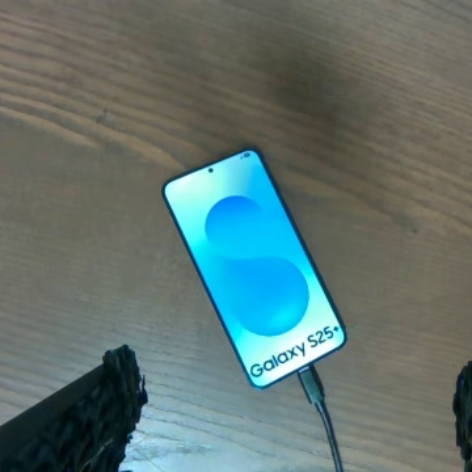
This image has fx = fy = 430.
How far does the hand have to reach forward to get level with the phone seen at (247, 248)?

19.6 centimeters.

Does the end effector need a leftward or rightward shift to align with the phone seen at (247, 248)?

Left.

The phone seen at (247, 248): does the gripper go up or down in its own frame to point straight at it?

Down.

